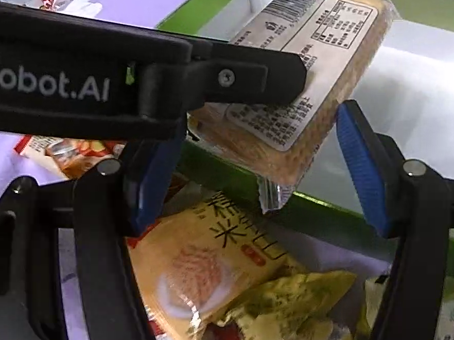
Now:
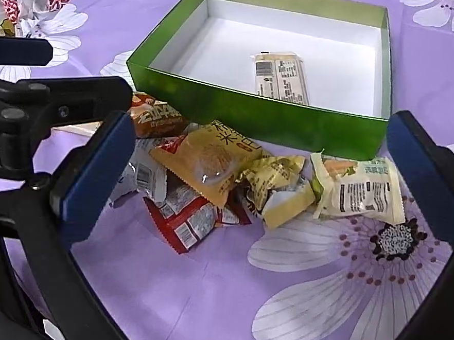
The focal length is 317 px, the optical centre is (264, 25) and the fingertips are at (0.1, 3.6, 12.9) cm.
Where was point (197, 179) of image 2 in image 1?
[159, 304]
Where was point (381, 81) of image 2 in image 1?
out of view
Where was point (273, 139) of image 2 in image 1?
[314, 231]
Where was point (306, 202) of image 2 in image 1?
out of view
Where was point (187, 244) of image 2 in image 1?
out of view
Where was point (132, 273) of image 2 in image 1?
out of view
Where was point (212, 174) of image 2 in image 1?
[180, 304]
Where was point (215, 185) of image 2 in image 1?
[183, 322]
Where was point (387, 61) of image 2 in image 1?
out of view
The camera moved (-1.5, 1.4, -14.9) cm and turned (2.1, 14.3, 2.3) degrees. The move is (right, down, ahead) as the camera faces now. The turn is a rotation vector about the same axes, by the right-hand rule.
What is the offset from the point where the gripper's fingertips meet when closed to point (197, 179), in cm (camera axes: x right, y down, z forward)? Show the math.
Same point in image 1: (159, 304)
Lens distortion: too large to triangulate
Depth ≈ 23.3 cm
Right of the camera ≈ -5.5 cm
Down from the camera ≈ 12.6 cm
From the fingertips = (right, down, depth) − fingertips = (-5.5, 12.6, 23.3) − (0.1, 3.6, 12.9) = (-5.6, 9.0, 10.4) cm
Between the fingers? no
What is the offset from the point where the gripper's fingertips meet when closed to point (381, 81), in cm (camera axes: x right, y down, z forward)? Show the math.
Same point in image 1: out of view, so can't triangulate
Depth ≈ 33.6 cm
Right of the camera ≈ 13.2 cm
Down from the camera ≈ 6.3 cm
From the fingertips = (right, down, depth) − fingertips = (13.2, 6.3, 33.6) − (0.1, 3.6, 12.9) = (13.1, 2.7, 20.7) cm
Between the fingers? no
